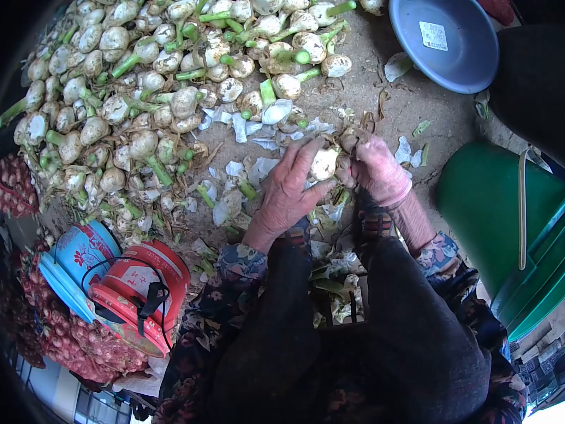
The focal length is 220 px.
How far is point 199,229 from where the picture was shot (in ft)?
1.649

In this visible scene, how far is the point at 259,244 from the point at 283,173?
0.100 m

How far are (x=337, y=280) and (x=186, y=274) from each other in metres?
0.419

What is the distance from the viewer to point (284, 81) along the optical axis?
0.291m

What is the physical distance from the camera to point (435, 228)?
460mm

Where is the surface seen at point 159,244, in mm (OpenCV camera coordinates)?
(-332, 82, 511)

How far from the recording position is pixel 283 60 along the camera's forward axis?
9.96 inches

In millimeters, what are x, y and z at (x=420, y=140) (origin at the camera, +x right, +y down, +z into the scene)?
(270, -148, 353)

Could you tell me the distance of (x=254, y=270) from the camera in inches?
11.33

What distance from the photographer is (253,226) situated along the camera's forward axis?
0.980 ft

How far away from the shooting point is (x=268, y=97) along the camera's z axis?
0.305m

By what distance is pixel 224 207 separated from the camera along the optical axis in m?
0.436

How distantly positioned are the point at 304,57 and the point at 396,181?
20.1 centimetres

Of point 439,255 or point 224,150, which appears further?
point 224,150

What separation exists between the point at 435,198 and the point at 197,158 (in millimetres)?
521

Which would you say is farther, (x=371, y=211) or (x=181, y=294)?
(x=181, y=294)

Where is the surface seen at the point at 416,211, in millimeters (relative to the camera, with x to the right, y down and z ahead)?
(186, -2, 261)

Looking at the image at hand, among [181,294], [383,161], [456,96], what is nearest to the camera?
[383,161]

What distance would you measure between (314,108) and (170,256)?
0.491m

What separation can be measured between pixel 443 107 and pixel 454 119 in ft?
0.125

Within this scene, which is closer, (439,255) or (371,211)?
(439,255)

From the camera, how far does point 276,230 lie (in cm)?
28.6

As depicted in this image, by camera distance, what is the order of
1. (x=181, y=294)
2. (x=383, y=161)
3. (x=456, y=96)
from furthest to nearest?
1. (x=181, y=294)
2. (x=456, y=96)
3. (x=383, y=161)
